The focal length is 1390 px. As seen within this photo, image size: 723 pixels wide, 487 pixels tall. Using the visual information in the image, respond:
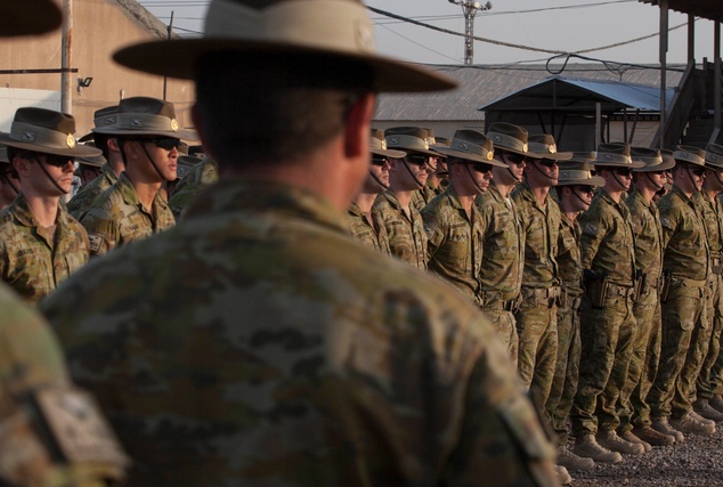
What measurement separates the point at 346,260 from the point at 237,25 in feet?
1.26

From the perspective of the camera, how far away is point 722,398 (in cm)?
1263

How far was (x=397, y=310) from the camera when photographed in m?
1.89

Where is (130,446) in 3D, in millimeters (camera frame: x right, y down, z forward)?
(-322, 282, 1935)

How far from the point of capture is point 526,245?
9772 millimetres

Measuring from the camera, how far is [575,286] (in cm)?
1015

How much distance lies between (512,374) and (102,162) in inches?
290

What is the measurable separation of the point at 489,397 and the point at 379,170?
6775 millimetres

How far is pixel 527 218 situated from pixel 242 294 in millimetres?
7932

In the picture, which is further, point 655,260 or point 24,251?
point 655,260

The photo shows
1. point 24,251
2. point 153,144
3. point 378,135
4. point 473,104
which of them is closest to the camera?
point 24,251

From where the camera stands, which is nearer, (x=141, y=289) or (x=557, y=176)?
(x=141, y=289)

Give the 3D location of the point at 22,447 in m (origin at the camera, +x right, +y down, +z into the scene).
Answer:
(-0.31, 0.18, 1.25)

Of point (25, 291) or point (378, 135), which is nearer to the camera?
point (25, 291)

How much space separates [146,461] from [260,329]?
25cm

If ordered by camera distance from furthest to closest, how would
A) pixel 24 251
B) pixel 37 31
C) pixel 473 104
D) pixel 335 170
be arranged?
pixel 473 104, pixel 24 251, pixel 335 170, pixel 37 31

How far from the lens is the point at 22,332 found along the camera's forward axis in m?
1.30

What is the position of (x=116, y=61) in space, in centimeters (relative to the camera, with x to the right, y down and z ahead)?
(-41, -31, 233)

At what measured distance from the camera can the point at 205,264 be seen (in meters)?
1.96

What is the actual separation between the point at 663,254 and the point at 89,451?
10567mm

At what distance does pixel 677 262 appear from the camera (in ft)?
38.4

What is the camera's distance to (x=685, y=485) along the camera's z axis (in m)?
8.80

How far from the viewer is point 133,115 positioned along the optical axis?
739 centimetres
